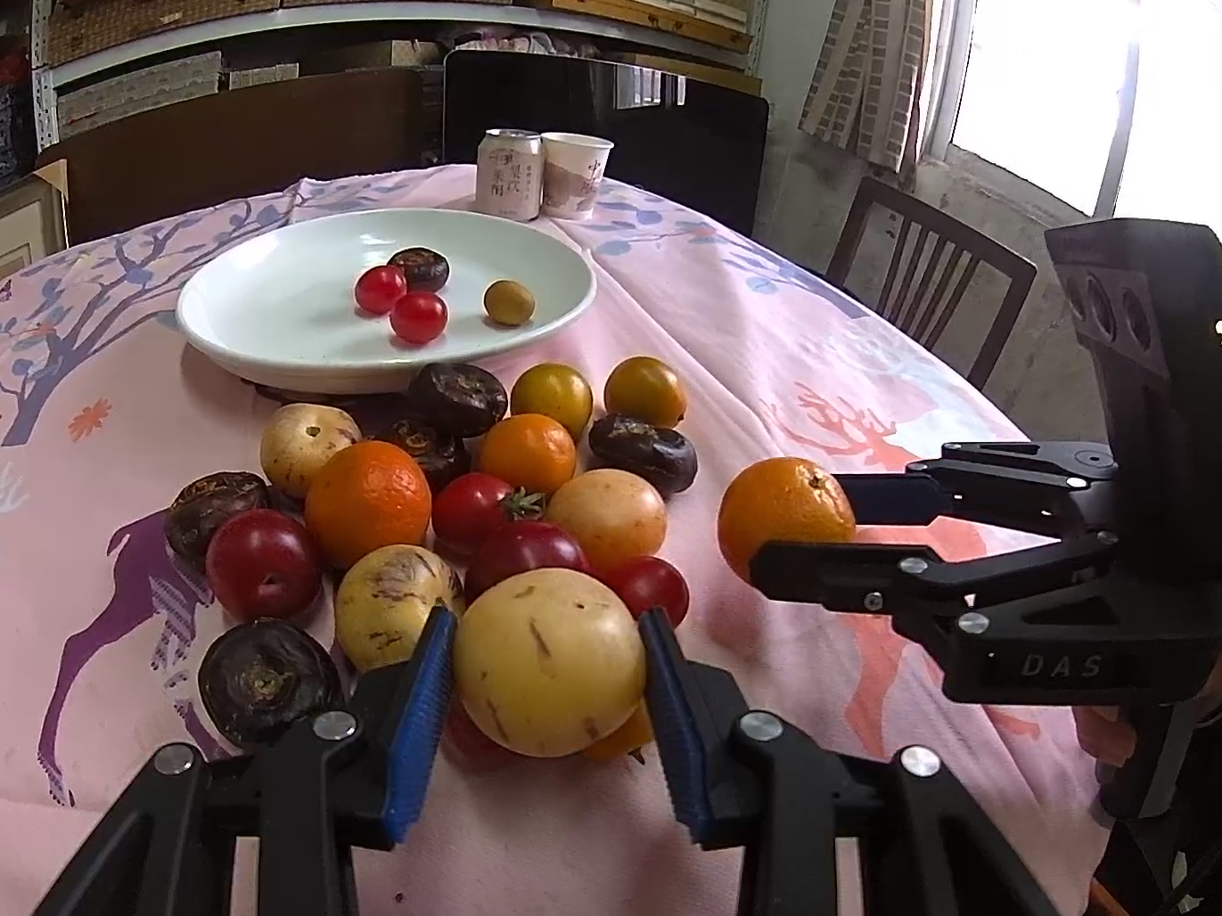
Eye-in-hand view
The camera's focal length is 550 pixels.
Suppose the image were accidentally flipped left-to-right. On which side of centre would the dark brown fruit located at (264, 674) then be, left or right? right
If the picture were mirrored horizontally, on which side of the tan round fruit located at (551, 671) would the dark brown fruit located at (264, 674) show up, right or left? right
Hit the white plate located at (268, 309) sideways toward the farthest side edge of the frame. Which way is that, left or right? right
